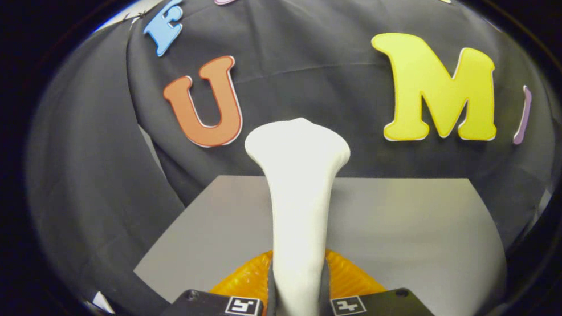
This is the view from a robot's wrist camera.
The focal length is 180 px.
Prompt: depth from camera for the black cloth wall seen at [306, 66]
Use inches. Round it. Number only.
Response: 15

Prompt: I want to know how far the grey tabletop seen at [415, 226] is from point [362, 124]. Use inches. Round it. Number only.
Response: 12

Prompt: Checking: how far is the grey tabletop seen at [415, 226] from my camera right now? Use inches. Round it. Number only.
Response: 6

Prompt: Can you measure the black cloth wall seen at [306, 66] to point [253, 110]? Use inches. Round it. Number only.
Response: 8

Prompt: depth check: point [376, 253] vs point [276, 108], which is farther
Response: point [276, 108]

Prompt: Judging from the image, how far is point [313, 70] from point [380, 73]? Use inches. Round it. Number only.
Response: 6

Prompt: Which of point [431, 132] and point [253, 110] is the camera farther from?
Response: point [253, 110]

